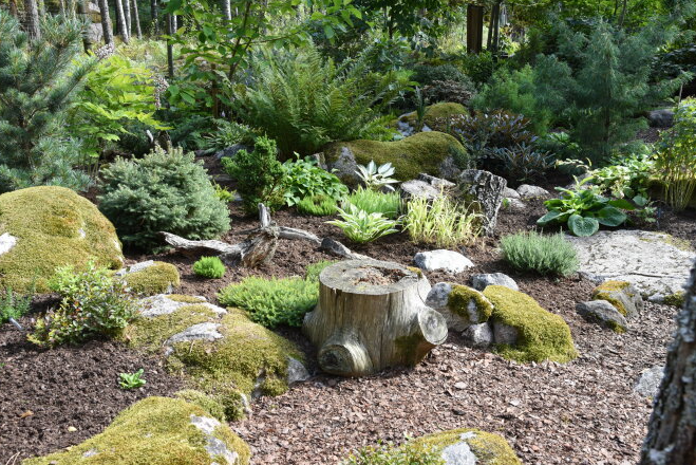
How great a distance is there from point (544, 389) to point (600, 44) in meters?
6.18

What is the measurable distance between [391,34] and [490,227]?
20.7ft

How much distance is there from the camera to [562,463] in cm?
285

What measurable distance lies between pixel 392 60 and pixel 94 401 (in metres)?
8.79

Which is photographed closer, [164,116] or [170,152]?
[170,152]

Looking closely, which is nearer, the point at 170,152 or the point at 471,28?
the point at 170,152

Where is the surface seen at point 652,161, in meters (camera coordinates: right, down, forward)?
(4.07, -0.95, 7.55)

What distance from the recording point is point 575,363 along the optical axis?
4.07m

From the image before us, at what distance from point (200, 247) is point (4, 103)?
233cm

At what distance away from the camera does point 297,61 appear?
29.0 feet

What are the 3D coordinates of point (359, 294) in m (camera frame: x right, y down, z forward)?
(0.07, 0.40, 3.65)

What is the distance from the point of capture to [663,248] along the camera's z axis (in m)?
6.04

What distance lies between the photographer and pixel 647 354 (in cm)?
422

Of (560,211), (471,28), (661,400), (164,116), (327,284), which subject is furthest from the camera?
(471,28)

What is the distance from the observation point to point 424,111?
1001 centimetres

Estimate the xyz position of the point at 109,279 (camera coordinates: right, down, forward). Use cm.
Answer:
(-151, 30, 361)

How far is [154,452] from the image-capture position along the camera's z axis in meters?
2.46

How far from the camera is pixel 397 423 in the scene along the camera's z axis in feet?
10.4

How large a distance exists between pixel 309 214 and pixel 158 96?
15.3 ft

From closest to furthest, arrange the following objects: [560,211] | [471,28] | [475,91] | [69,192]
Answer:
1. [69,192]
2. [560,211]
3. [475,91]
4. [471,28]

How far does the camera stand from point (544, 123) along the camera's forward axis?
967cm

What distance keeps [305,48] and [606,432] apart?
7.02 m

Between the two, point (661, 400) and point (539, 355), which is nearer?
point (661, 400)
